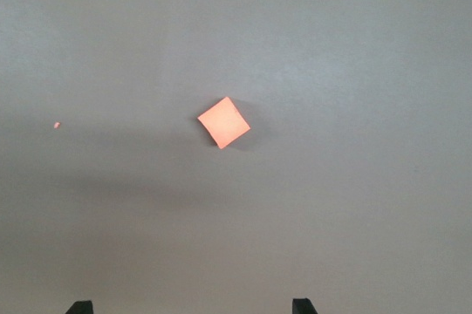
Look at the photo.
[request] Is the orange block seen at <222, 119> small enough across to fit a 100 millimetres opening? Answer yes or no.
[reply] Yes.
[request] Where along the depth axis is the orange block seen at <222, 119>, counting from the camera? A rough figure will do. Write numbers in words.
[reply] Five hundred sixty-six millimetres.
